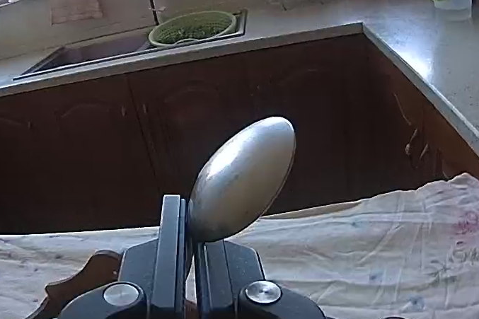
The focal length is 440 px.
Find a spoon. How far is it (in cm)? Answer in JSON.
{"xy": [243, 176], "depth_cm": 10.5}
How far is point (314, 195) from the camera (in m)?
1.36
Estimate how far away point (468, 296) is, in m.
0.32
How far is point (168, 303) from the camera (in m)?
0.08
